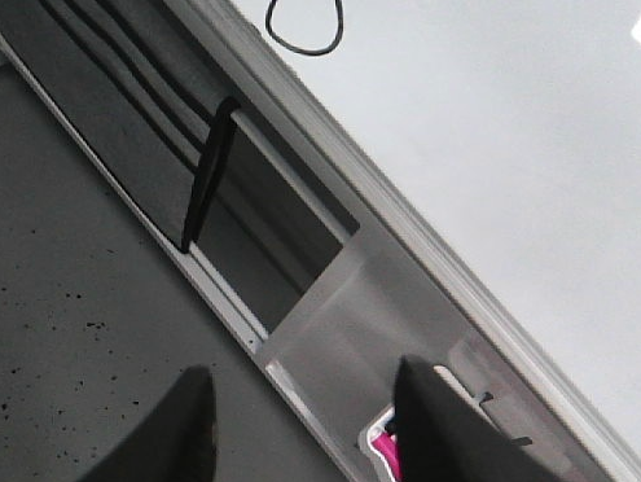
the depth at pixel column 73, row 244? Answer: 112.8 centimetres
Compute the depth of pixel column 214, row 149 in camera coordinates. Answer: 52.8 centimetres
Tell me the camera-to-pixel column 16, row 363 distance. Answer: 101.4 centimetres
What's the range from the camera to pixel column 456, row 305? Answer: 35.6 centimetres
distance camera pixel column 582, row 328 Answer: 32.9 centimetres
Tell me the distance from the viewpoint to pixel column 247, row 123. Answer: 48.5 centimetres
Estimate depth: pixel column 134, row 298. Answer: 111.9 centimetres
